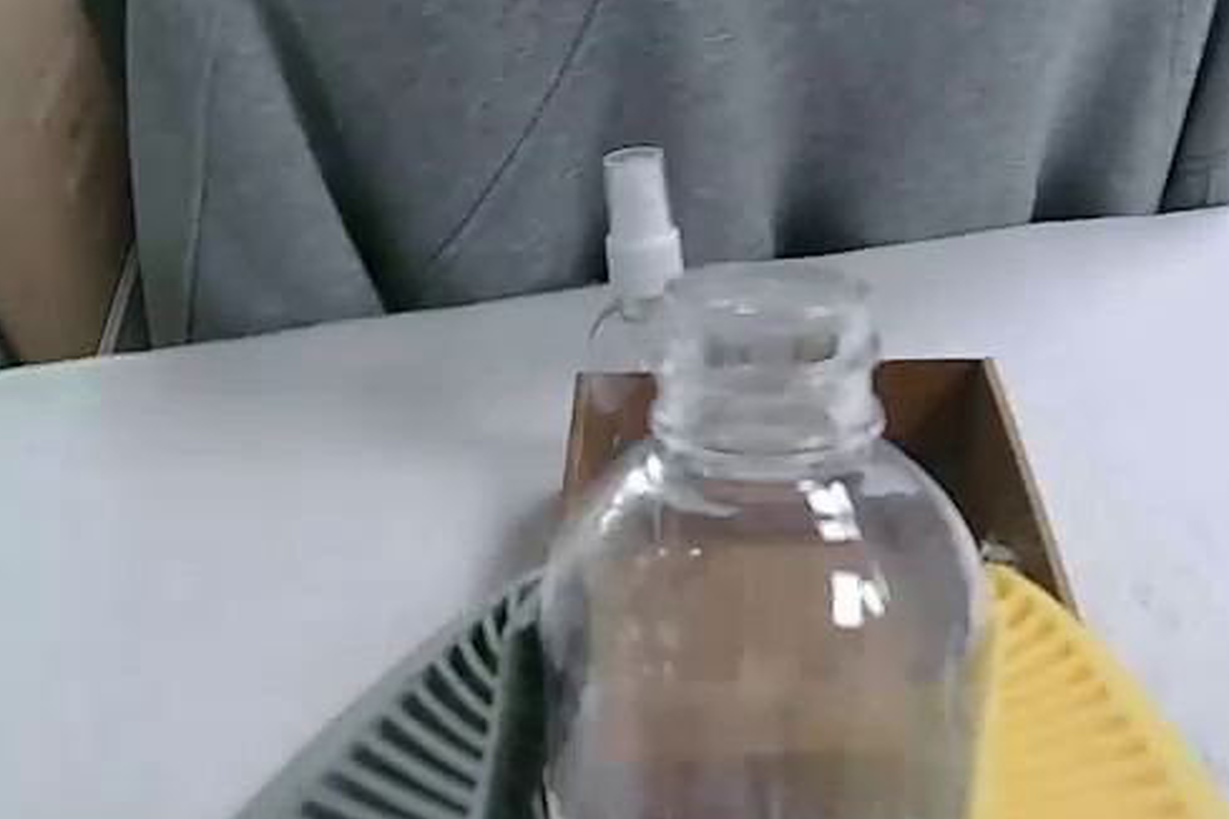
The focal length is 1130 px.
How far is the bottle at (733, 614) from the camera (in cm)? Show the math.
Actual size ≈ 4.2 cm
Edges: (541, 609), (978, 622)
Size in the image = √((978 − 541)² + (622 − 609)²) = 437 px
Depth = focal length × actual size / size in the image = 1130 × 4.2 / 437 = 10.9 cm
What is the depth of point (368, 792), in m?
0.088
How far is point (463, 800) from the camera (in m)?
0.089
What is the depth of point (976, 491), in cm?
39.6
